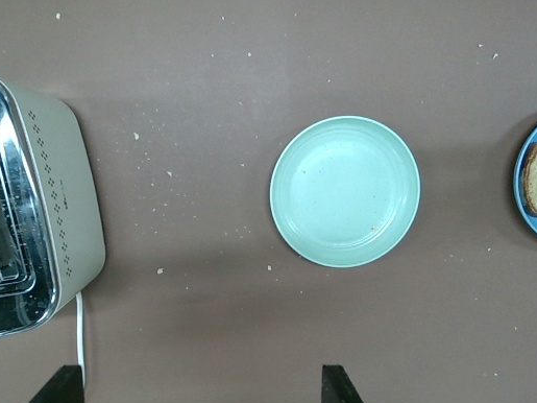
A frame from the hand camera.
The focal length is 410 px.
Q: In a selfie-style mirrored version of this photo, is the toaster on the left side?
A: No.
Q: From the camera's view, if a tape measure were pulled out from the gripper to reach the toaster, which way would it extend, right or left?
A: Left.
